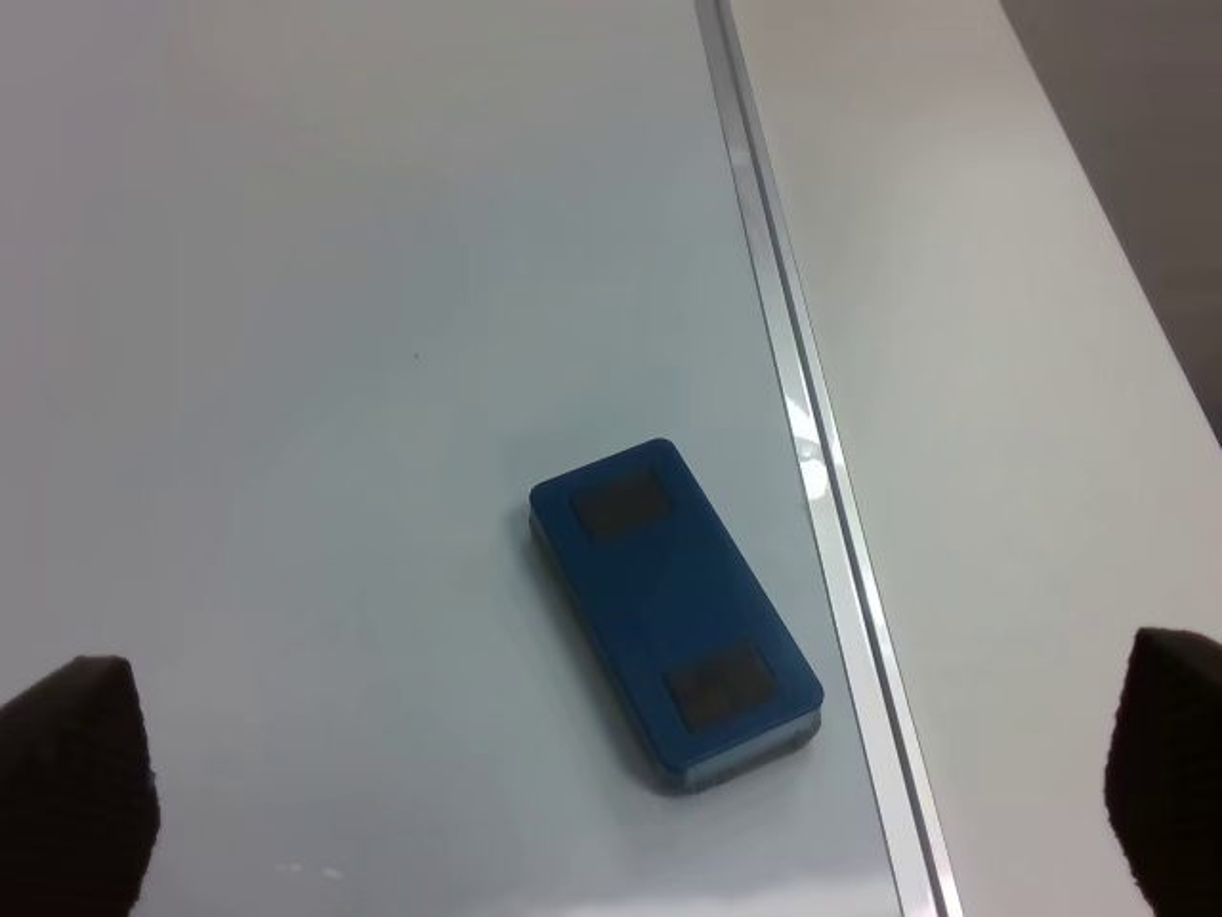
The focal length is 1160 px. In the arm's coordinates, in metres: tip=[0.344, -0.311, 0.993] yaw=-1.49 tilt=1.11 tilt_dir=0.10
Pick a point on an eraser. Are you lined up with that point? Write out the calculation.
Eraser: pixel (673, 612)
Spot straight below the gripper: below the picture
Error right in the picture ≈ 0.017 m
Error up in the picture ≈ 0.145 m
Picture right, in the arm's axes = (cos(yaw), sin(yaw)) = (cos(-1.49), sin(-1.49)) = (0.081, -0.997)
Picture up, in the arm's axes = (-sin(yaw), cos(yaw)) = (0.997, 0.081)
Move = error right × picture right + error up × picture up = 0.017 × (0.081, -0.997) + 0.145 × (0.997, 0.081) = (0.146, -0.005) m
New position = tip + move = (0.344, -0.311) + (0.146, -0.005) = (0.490, -0.316) m
Length of the move = √(0.146² + (-0.005)²) = 0.146 m
Lined up (within 0.02 m)? 0.146 ≥ 0.02, so no
